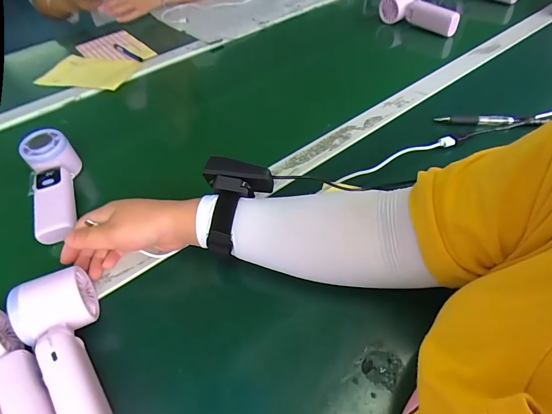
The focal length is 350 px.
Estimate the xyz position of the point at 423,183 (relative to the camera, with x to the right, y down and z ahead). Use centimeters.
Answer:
(11.6, -1.8, 27.2)

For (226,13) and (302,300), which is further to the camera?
(226,13)

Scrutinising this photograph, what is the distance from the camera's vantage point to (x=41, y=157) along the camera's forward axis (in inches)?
17.61

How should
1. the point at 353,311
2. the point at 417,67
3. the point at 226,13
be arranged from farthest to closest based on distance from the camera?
the point at 226,13 > the point at 417,67 > the point at 353,311

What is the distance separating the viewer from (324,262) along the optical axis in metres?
0.308

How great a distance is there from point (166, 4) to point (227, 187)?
2.788ft

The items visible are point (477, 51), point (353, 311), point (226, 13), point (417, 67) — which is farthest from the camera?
point (226, 13)

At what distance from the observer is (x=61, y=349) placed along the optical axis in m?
0.270

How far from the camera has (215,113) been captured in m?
1.033

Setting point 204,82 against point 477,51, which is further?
point 204,82

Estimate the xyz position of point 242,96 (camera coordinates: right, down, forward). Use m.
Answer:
(-0.094, -0.309, 0.968)

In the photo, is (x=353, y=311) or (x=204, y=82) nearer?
(x=353, y=311)

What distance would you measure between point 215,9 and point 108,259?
79.7 centimetres

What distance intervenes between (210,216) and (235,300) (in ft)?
0.341

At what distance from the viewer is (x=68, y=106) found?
64.7 cm

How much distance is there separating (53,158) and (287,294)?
13.84 inches

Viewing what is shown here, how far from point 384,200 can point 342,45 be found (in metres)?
0.557

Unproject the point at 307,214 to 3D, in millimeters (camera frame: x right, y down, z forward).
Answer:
(28, 7, 313)

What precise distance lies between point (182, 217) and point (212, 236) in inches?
1.38

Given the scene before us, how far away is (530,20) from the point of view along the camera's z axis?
0.655 m

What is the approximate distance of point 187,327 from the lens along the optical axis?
1.209ft

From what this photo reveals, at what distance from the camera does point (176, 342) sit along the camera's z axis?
1.190 feet

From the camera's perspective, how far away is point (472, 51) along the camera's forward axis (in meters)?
0.601
